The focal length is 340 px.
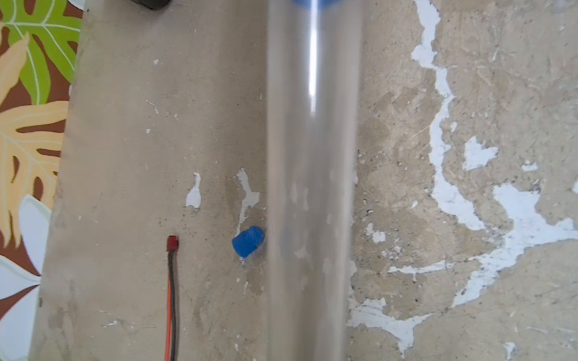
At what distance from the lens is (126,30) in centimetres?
44.7

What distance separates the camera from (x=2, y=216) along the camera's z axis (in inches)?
18.81

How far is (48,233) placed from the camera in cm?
49.7

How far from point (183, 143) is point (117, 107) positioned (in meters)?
0.150

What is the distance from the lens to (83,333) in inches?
15.25

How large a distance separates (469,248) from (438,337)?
0.046 meters

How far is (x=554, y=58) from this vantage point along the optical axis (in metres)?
0.164

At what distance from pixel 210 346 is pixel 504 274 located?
210 mm

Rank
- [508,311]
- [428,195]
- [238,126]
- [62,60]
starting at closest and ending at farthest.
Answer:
[508,311] → [428,195] → [238,126] → [62,60]

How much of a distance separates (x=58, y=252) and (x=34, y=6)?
32.5 centimetres

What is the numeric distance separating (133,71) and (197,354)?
0.306m

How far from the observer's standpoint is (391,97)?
0.211 metres

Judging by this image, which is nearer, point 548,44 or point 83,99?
point 548,44

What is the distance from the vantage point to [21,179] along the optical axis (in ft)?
1.628

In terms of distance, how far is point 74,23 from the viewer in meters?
0.558

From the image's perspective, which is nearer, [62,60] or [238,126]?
[238,126]

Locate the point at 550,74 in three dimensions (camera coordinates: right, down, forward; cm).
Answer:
(12.3, -4.5, 16.4)

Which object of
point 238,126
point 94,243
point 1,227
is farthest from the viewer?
point 1,227

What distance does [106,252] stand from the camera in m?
0.388

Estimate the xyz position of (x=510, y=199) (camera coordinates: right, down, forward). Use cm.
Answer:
(10.6, 0.9, 16.2)

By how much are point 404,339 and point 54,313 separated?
460 mm

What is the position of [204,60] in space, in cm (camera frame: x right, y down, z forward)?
(-7.7, -10.2, 33.6)

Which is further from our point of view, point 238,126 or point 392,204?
point 238,126
